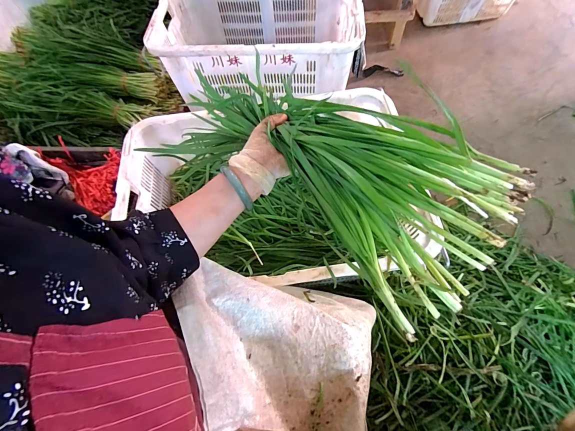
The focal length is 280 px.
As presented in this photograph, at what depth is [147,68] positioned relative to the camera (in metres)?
1.11

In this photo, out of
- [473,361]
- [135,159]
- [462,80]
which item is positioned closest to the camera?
[473,361]

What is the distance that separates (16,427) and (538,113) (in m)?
1.65

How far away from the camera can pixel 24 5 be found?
127.4cm

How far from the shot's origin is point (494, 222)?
95.4cm

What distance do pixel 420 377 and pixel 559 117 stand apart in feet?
4.12

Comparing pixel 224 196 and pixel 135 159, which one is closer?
pixel 224 196

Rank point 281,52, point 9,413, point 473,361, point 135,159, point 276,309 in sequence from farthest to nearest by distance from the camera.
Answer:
point 281,52 → point 135,159 → point 473,361 → point 276,309 → point 9,413

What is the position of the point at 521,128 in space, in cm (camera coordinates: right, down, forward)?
(95.0, -35.3, 113.2)

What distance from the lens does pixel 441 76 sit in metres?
1.29

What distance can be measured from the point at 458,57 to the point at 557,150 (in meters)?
0.61

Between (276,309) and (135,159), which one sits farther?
(135,159)

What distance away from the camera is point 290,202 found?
725mm

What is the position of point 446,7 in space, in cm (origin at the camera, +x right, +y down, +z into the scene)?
(77.8, -101.8, 136.4)

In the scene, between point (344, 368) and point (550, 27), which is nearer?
point (344, 368)

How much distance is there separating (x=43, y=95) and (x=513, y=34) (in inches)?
82.00

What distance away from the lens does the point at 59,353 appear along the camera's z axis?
17.0cm

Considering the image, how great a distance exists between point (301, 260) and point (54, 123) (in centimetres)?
105.4

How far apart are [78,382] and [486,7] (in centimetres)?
203.9

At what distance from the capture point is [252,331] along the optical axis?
1.282ft

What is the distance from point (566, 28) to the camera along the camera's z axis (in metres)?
1.39

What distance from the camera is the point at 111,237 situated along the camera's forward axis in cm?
23.7

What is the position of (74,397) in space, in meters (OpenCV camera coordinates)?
(-0.127, 0.109, 0.166)
